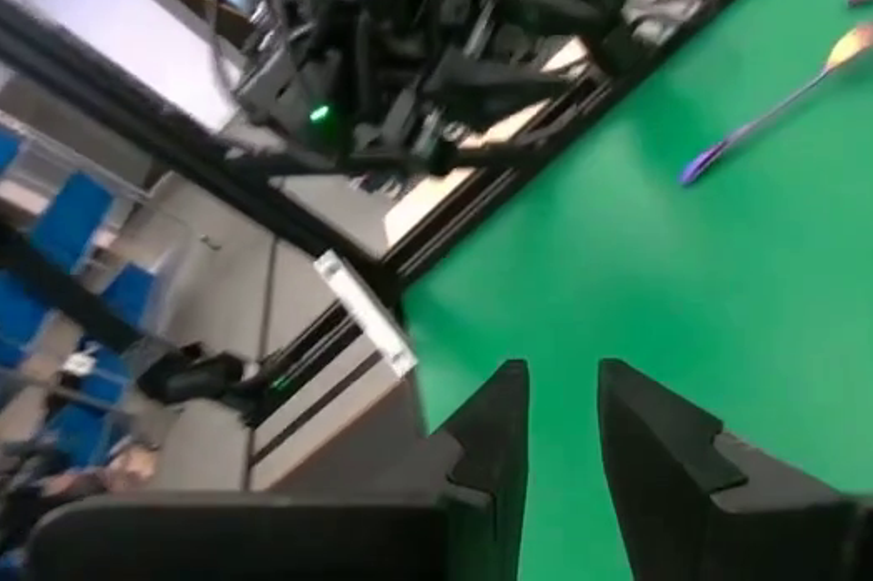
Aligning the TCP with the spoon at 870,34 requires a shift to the right.
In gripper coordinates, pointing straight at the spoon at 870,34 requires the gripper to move up.
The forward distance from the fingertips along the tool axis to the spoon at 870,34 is 0.327 m.
